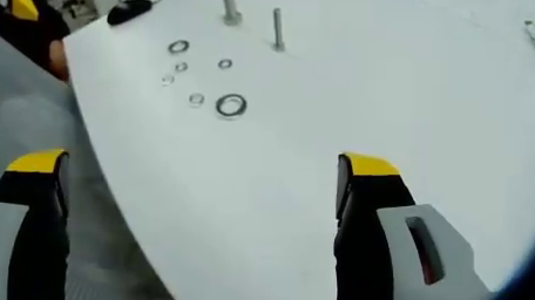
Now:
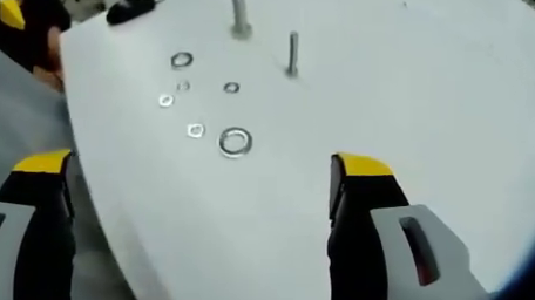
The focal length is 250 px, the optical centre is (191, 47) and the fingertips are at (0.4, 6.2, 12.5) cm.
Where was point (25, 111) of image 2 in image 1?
[36, 100]
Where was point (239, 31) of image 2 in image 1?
[230, 18]
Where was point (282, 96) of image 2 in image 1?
[272, 68]
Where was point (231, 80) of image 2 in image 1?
[224, 57]
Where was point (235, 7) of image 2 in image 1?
out of view
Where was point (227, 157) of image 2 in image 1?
[223, 119]
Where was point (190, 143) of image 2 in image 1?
[189, 111]
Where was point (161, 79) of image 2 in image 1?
[160, 64]
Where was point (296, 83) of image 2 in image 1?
[285, 56]
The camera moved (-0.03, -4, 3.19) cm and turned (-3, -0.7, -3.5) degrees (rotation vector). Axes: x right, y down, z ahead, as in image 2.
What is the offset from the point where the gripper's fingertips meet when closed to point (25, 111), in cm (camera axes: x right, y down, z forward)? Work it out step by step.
Same point in image 1: (36, 100)
Lens distortion: too large to triangulate
Estimated depth ≈ 26.6 cm
Right of the camera ≈ -21.7 cm
Down from the camera ≈ 8.4 cm
From the fingertips = (right, down, depth) - fingertips = (-21.7, 8.4, 26.6) - (0.4, 6.2, 12.5) = (-22.1, 2.2, 14.1) cm
If I closed now, would that point be between the fingertips? no
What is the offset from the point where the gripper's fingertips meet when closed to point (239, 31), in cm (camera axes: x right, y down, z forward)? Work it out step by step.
Same point in image 1: (230, 18)
Lens distortion: small
Corrected for the turn = (230, 18) rotated by (3, 0.7, 3.5) degrees = (236, 7)
Disparity in y = 7 - 31 = -24 px
Pixels from centre = 7 - 47 = -40 px
Depth = (focal length * move down - pixels from centre * move ahead) / disparity = (250 * (-4) - (-40) * 3.19) / (-24) = (-1000 - (-127.6)) / (-24) = -872.4 / (-24) = 36.4 cm
Right of the camera ≈ 7.2 cm
Down from the camera ≈ -2.5 cm
From the fingertips = (right, down, depth) - fingertips = (7.2, -2.5, 36.4) - (0.4, 6.2, 12.5) = (6.8, -8.7, 23.9) cm
If I closed now, would that point be between the fingertips? no
